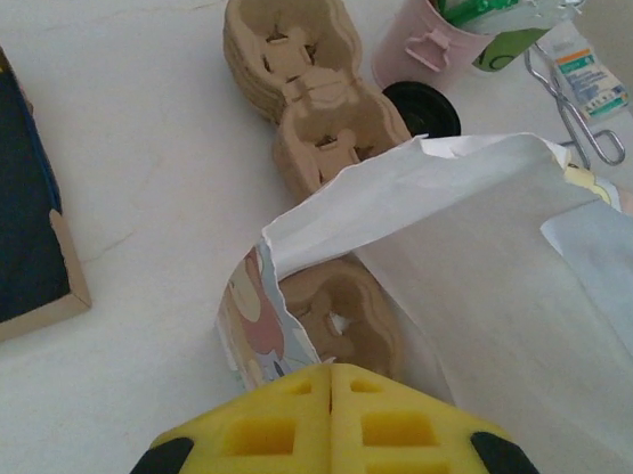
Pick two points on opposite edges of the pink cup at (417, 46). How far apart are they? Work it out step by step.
Real span ≈ 8.2 cm
Edge pixels: (390, 27), (457, 76)
Span in pixels = √((457 - 390)² + (76 - 27)²) = 83 px
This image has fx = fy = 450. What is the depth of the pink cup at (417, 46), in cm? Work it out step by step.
Depth = focal length × real span / span in pixels = 450 × 8.2 / 83 = 44.5 cm
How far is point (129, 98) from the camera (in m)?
0.401
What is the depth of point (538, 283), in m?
0.166
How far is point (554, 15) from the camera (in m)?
0.337
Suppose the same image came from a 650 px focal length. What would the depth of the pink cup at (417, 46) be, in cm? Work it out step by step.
Depth = focal length × real span / span in pixels = 650 × 8.2 / 83 = 64.2 cm
